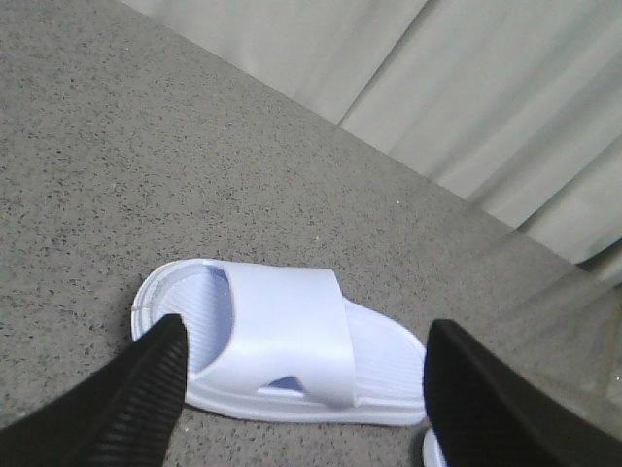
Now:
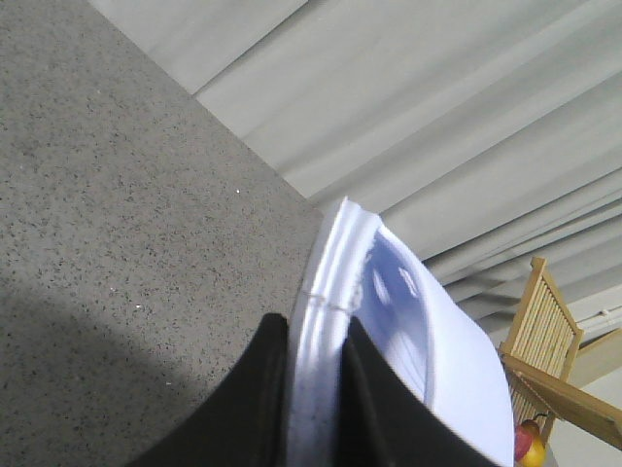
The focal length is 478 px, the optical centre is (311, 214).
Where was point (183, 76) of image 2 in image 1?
[326, 110]
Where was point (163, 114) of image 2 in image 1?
[318, 146]
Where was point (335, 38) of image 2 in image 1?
[463, 29]
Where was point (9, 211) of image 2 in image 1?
[227, 245]
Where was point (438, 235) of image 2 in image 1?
out of view
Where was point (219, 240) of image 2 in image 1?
[393, 249]
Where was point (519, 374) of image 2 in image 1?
out of view
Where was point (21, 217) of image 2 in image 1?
[237, 248]
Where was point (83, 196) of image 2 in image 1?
[275, 225]
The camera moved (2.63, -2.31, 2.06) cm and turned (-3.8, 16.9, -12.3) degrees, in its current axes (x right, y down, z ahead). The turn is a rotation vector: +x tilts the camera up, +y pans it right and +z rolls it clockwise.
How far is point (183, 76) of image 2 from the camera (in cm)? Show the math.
Same point in image 1: (326, 110)
Lens distortion: small
Corrected for the turn = (326, 110) rotated by (3.8, -16.9, 12.3) degrees = (209, 63)
Parallax in x = 209 - 183 = 26 px
Pixels from centre = 209 - 311 = -102 px
Depth = (focal length * move right - pixels from centre * move ahead) / parallax = (478 * 2.63 - (-102) * 2.06) / 26 = (1257.14 - (-210.12)) / 26 = 1467.26 / 26 = 56.4 cm
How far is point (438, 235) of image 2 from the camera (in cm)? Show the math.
Same point in image 1: out of view, so can't triangulate
Depth ≈ 90.9 cm
